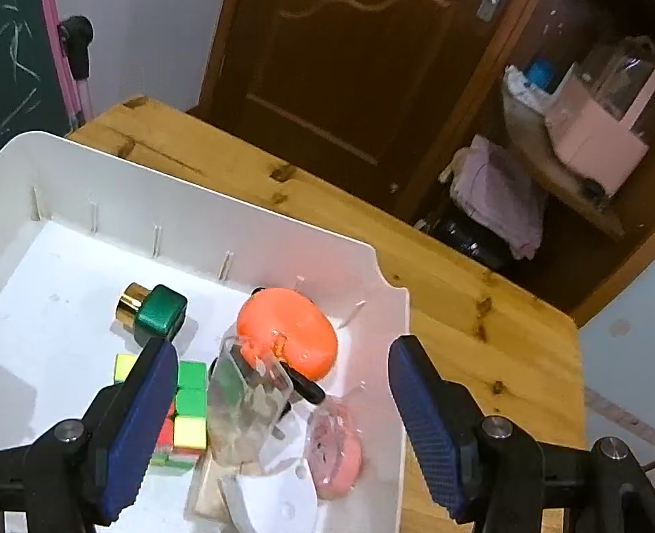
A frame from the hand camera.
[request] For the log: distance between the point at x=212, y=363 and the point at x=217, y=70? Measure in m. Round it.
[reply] About 1.39 m.
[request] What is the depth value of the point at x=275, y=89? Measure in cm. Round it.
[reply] About 139 cm.
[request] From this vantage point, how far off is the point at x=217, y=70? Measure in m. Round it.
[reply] About 1.40 m.
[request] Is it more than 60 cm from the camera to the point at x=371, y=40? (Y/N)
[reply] Y.
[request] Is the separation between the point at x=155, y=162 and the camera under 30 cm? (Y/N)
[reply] N.
